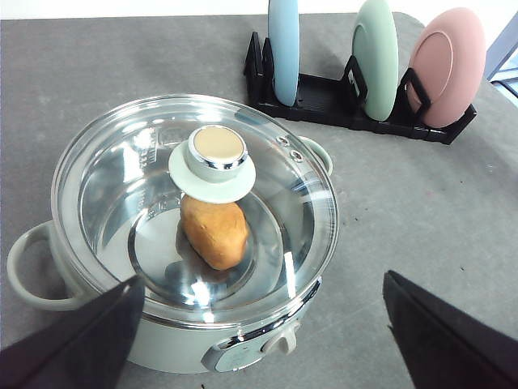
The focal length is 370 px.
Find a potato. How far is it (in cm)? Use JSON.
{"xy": [214, 230], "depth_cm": 34.6}
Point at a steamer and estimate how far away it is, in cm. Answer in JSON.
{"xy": [162, 324], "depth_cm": 24.9}
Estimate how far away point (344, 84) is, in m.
0.706
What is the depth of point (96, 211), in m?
0.339
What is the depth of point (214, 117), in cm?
40.0
